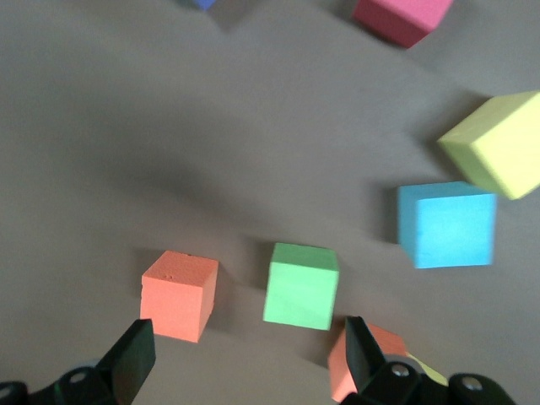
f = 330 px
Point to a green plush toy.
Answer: I can't answer that: there isn't a green plush toy in the photo.
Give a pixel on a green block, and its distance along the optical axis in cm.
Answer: (300,284), 28.3 centimeters
